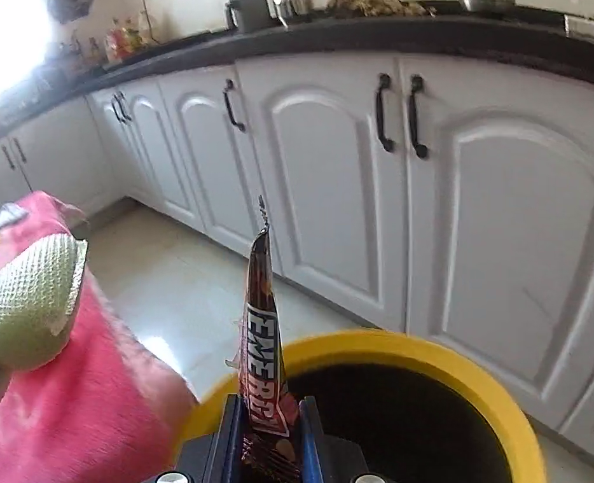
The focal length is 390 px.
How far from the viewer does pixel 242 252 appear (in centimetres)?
121.2

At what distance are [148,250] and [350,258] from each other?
1.018m

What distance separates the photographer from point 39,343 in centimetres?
11.5

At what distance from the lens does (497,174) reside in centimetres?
47.8

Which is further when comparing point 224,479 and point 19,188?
point 19,188

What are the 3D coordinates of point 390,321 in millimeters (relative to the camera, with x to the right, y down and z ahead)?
(205, 170, 824)

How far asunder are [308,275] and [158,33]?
1.704 m

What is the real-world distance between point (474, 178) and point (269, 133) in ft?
1.468

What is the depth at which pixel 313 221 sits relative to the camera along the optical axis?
2.825 feet

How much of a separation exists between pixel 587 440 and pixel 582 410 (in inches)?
3.11

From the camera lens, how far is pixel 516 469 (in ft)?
0.667

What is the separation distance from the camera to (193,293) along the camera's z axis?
125.7 centimetres

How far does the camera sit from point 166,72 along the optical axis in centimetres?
96.8

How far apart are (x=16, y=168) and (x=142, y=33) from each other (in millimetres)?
983

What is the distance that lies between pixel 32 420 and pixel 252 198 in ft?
2.689

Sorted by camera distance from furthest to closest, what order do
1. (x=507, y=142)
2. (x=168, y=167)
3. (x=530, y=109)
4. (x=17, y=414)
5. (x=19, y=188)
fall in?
1. (x=19, y=188)
2. (x=168, y=167)
3. (x=507, y=142)
4. (x=530, y=109)
5. (x=17, y=414)

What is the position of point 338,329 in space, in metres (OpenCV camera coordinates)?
(0.110, 0.231, 1.008)

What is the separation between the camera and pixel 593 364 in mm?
455

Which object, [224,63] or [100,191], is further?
[100,191]

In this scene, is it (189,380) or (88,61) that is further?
(88,61)

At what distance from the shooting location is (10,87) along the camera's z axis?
5.430ft

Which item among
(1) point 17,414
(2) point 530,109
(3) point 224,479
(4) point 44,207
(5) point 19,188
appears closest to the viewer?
(3) point 224,479

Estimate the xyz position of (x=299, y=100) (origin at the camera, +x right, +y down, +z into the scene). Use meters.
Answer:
(0.008, -0.265, 0.695)
